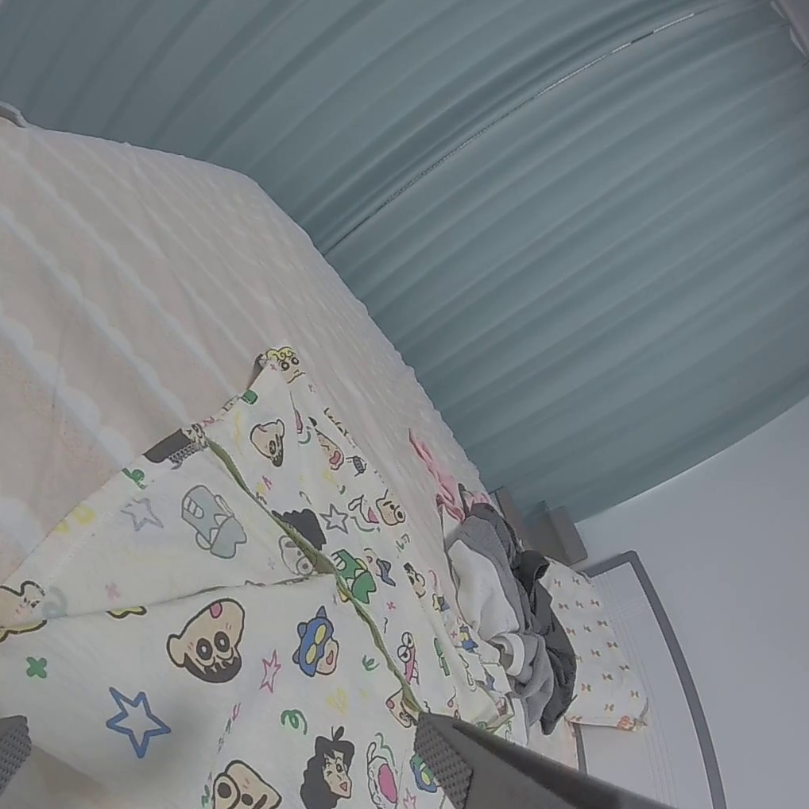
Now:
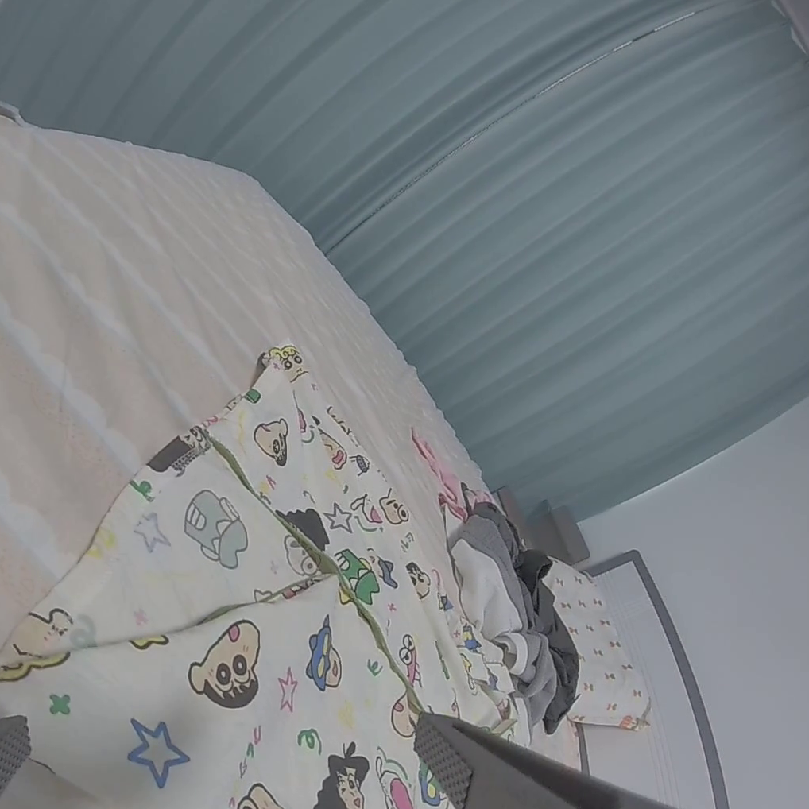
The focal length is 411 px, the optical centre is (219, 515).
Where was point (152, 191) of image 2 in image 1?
[150, 192]
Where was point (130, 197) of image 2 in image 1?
[127, 198]
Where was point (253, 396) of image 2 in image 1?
[250, 397]
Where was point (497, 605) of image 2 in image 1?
[493, 606]
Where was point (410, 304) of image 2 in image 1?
[408, 306]
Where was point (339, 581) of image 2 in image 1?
[336, 580]
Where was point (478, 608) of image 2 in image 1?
[475, 609]
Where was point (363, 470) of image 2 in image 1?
[360, 470]
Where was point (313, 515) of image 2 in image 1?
[309, 515]
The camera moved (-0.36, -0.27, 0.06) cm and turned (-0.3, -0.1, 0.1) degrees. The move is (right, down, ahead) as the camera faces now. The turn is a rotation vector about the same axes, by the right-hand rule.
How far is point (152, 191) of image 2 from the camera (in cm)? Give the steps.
Same point in image 1: (150, 192)
Lens distortion: too large to triangulate
Estimated depth ≈ 42.9 cm
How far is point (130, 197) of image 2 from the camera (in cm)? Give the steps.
Same point in image 1: (127, 198)
Lens distortion: too large to triangulate
Estimated depth ≈ 37.8 cm
